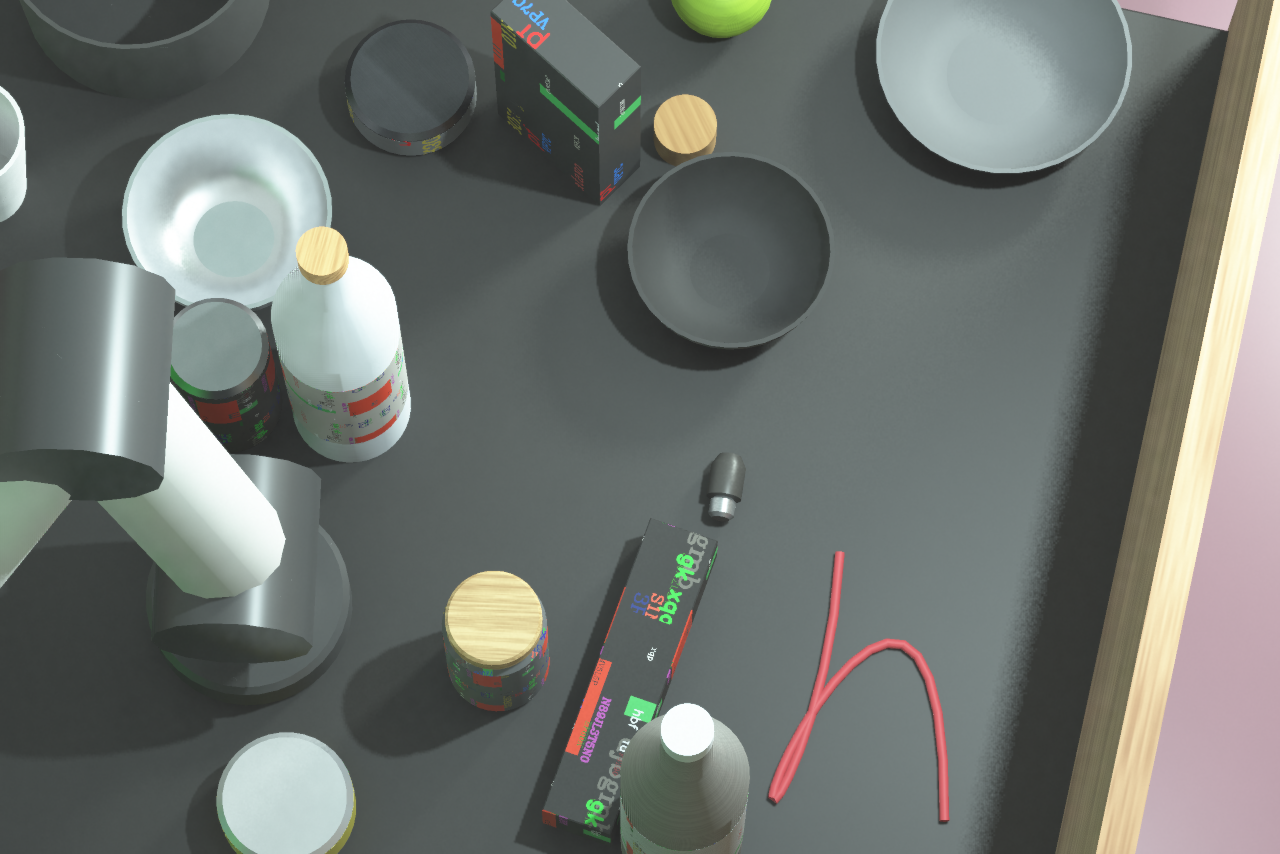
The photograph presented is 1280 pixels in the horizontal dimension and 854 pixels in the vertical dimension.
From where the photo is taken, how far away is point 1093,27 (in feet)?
9.709

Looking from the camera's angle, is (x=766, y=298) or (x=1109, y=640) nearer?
(x=1109, y=640)

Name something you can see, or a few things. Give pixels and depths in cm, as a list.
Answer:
- can (410, 87): 293.1 cm
- bowl (224, 208): 293.9 cm

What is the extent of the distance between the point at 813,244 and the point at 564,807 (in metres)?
0.405

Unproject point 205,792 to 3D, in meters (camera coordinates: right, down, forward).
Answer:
(-0.272, 0.229, 2.830)

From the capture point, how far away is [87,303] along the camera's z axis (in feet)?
7.800

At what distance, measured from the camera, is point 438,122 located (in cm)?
292.4

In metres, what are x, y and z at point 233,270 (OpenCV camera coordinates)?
(-0.263, -0.101, 2.927)

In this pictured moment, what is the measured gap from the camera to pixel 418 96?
2.930 meters

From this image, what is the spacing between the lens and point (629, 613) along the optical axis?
282.5 centimetres

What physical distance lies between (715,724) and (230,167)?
0.550 m

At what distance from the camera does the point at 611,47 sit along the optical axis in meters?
2.786

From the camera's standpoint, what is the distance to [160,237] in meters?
2.922

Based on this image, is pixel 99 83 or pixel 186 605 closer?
pixel 186 605

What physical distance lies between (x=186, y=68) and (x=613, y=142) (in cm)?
29.1

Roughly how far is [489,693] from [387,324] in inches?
9.73

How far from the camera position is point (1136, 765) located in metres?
2.381

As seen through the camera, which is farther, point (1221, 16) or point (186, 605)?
point (1221, 16)
